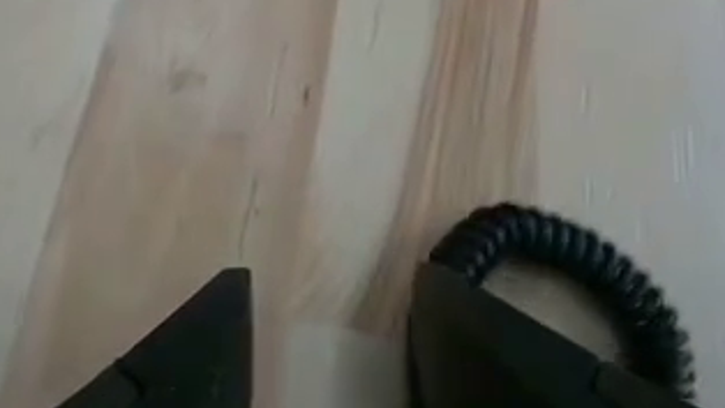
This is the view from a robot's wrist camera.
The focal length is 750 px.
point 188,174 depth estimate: 5 inches
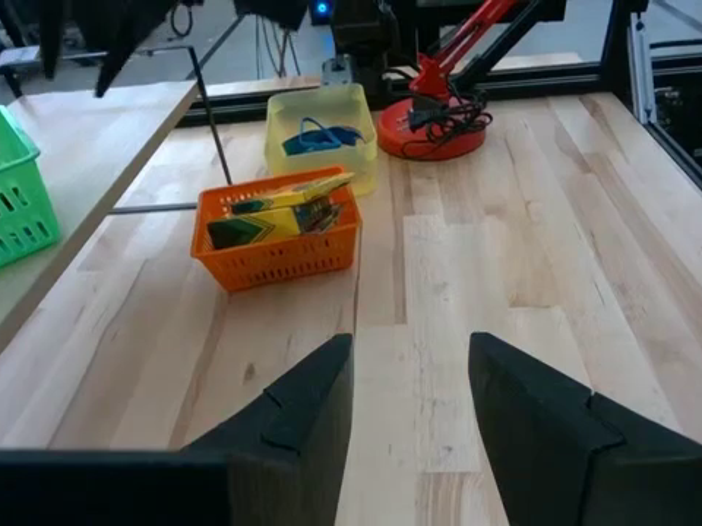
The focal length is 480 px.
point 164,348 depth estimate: 16 inches
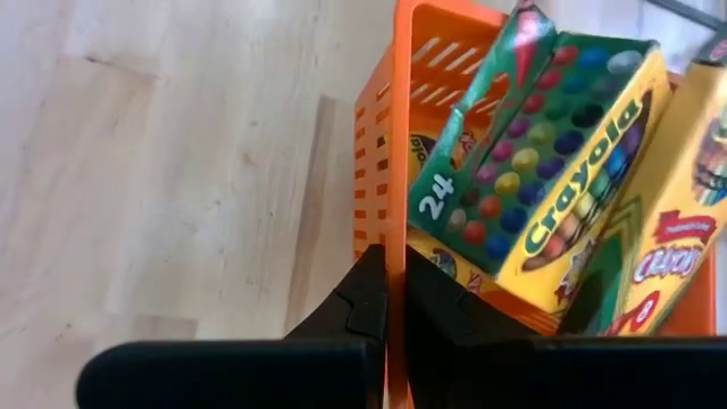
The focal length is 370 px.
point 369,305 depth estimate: 3 inches
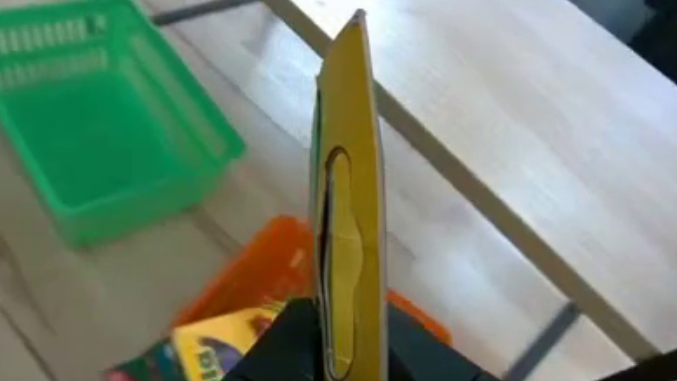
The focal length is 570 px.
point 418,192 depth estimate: 17 inches
